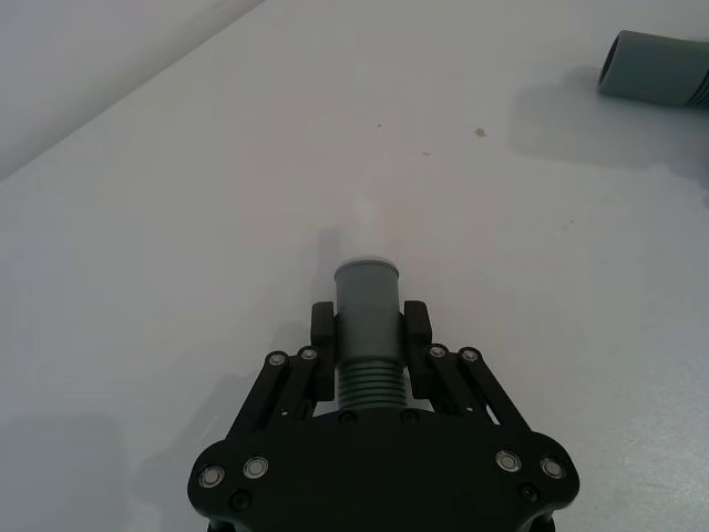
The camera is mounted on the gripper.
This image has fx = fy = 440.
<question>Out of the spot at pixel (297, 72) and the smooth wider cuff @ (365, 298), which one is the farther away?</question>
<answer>The spot at pixel (297, 72)</answer>
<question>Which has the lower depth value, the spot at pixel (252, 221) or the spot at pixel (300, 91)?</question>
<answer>The spot at pixel (252, 221)</answer>
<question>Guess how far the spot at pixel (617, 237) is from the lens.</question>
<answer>19.4 centimeters</answer>
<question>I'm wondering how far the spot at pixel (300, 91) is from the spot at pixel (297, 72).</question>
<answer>1.7 centimeters</answer>
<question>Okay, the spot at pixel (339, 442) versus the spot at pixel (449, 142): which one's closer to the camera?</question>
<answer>The spot at pixel (339, 442)</answer>
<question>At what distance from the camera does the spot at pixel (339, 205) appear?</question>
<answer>21.2 centimeters</answer>
